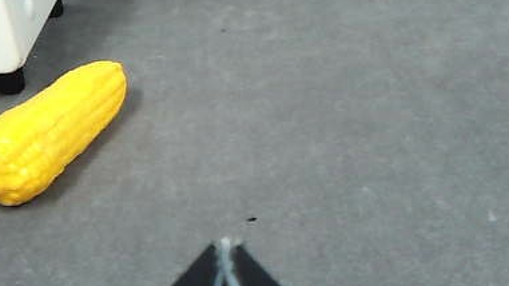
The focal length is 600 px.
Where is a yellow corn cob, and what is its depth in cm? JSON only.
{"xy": [47, 134], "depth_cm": 32.7}
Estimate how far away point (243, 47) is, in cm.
48.8
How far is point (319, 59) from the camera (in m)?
0.464
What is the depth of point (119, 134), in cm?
38.6
